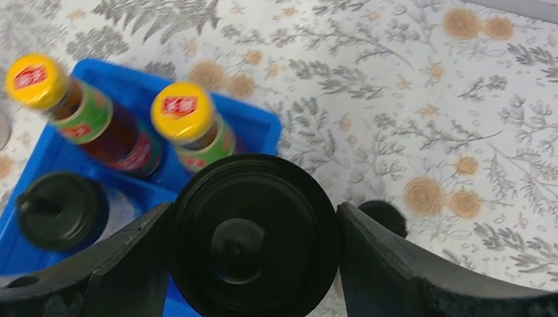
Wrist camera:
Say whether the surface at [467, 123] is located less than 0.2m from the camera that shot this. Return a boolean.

false

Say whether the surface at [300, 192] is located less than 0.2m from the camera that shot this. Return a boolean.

true

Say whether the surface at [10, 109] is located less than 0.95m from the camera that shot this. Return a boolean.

true

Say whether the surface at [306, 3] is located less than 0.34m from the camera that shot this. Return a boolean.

false

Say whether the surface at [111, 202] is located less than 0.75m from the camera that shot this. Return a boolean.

true

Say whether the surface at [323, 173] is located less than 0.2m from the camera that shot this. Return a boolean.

false

